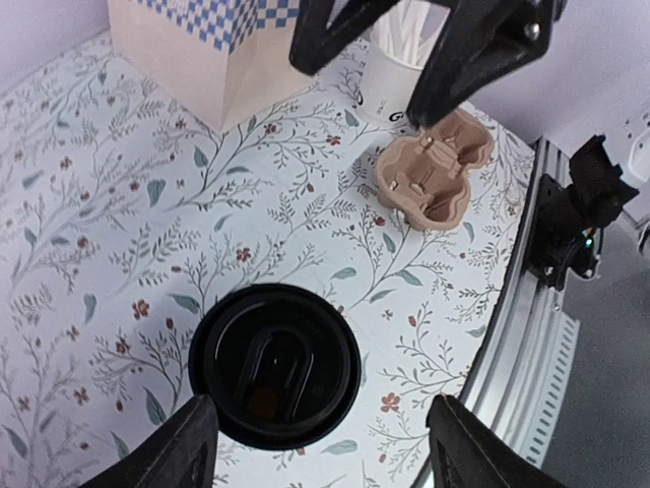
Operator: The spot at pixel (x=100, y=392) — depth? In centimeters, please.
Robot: ~22.2 cm
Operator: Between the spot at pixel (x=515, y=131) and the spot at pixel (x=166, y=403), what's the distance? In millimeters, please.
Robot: ~674 mm
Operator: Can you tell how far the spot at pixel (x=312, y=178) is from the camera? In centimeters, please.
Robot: ~36.5 cm
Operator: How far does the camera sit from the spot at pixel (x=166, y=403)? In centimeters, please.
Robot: ~23.3 cm
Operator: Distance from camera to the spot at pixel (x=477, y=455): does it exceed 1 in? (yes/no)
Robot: yes
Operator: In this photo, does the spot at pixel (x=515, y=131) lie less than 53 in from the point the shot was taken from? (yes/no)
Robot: yes
